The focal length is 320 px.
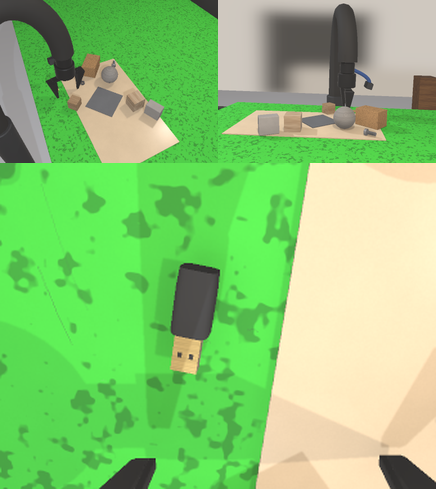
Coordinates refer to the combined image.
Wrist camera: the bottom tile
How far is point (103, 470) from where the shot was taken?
0.433 feet

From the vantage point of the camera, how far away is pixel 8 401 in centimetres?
12.7

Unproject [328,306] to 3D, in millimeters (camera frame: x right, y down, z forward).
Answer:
(34, -6, 93)

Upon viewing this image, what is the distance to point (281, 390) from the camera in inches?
4.16

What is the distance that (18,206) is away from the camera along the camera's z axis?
101 millimetres

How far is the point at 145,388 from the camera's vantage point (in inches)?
4.58

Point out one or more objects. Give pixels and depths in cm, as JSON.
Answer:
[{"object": "plug", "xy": [193, 315], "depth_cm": 9.3}]

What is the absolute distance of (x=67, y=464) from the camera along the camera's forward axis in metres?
0.13

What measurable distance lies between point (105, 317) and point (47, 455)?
0.06m

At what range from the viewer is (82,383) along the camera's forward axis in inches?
4.71

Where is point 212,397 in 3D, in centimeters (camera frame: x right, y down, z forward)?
(-0.1, 2.4, 11.3)

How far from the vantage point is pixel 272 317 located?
0.10m

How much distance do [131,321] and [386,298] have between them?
0.08 m
